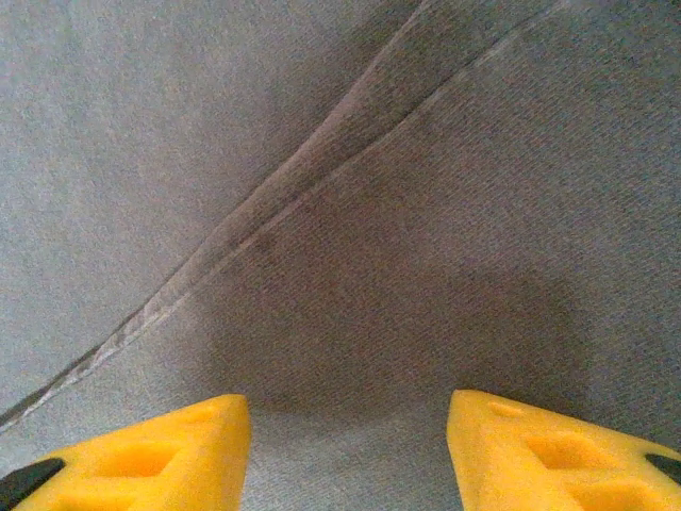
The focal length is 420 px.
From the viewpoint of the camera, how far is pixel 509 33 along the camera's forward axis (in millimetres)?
86

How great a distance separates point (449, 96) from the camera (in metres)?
0.091

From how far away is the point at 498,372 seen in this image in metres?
0.090

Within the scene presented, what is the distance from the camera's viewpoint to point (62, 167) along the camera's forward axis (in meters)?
0.129

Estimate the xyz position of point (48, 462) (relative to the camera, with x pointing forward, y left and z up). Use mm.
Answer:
(64, 45, -31)

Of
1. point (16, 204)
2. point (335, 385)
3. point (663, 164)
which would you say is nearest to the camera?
point (663, 164)

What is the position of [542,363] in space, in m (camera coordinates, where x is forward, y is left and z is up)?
(0.087, -0.042, -0.022)

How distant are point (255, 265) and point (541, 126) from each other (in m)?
0.073

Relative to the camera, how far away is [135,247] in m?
0.121

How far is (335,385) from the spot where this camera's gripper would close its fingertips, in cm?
1.1

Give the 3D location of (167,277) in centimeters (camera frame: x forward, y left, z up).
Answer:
(11.8, 4.9, -0.5)

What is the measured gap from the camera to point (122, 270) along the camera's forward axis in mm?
123

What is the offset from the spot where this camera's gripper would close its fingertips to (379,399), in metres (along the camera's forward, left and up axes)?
(0.006, -0.007, 0.001)

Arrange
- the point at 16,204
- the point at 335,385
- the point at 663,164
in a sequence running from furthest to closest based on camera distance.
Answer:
the point at 16,204 → the point at 335,385 → the point at 663,164

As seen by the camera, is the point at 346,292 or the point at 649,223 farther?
the point at 346,292

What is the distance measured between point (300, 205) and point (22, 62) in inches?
4.22

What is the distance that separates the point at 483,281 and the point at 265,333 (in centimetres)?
5.5

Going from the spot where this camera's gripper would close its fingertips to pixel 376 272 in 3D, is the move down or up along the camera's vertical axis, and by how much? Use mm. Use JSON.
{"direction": "up", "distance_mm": 32}

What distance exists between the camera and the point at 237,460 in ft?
0.280

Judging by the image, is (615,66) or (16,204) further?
(16,204)

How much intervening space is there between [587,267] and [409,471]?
6.0 cm

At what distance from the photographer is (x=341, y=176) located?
99 millimetres

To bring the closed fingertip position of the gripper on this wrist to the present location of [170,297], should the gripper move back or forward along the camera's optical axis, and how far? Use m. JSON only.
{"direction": "forward", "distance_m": 0.025}

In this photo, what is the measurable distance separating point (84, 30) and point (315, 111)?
8.0 centimetres

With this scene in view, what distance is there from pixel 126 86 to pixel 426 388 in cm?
11.5

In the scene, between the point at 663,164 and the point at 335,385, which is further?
the point at 335,385

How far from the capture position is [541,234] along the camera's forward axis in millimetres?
86
